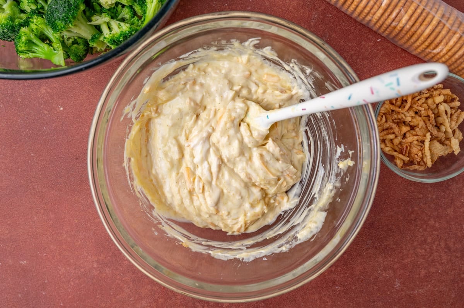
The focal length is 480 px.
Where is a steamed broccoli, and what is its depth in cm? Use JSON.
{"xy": [39, 41], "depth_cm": 46.7}
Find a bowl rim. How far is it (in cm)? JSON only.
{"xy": [335, 61], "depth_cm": 42.9}
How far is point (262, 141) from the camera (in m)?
0.454
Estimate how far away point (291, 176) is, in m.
0.474
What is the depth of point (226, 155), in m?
0.455
